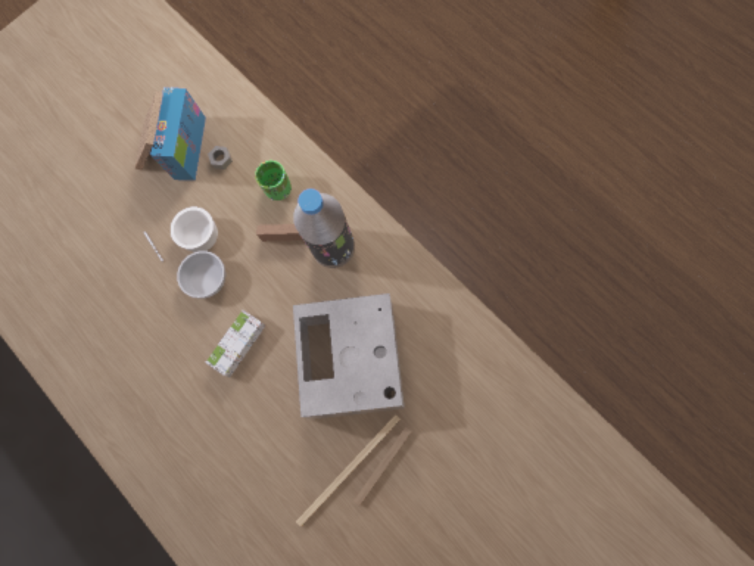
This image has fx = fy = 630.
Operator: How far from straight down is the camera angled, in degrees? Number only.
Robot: 16
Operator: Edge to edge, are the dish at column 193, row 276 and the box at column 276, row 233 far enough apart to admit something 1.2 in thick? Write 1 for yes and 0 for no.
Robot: 1
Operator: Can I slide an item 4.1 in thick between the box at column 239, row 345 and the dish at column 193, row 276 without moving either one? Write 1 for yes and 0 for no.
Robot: 0
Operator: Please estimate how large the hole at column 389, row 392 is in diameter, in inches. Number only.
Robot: 0.7
